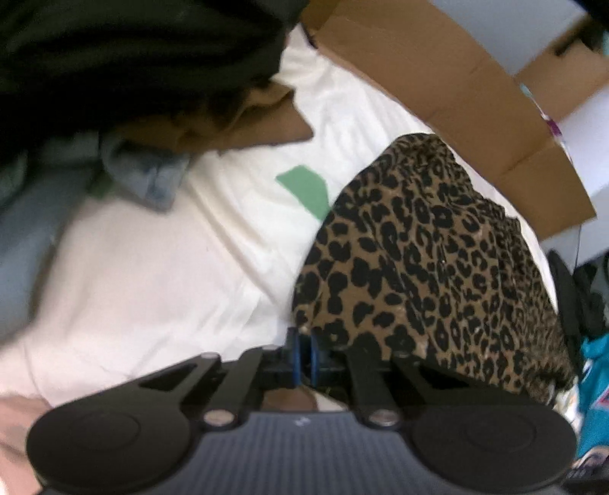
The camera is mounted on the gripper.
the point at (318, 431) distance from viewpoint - 5.3 centimeters
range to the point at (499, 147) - 47.9 centimeters
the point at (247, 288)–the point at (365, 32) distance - 57.6 centimeters
